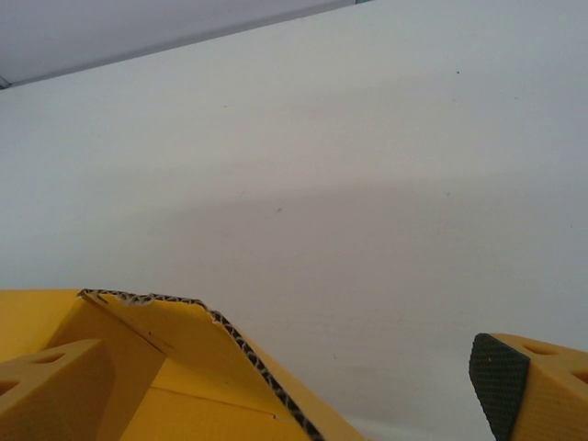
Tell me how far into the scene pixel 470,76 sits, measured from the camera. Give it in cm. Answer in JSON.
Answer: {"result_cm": 26.3}
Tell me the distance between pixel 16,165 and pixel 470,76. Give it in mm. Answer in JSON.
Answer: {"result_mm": 495}
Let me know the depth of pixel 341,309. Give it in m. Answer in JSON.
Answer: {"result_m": 0.213}
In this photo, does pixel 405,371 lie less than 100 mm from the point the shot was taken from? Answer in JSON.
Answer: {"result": false}
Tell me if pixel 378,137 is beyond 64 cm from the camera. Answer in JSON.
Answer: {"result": false}
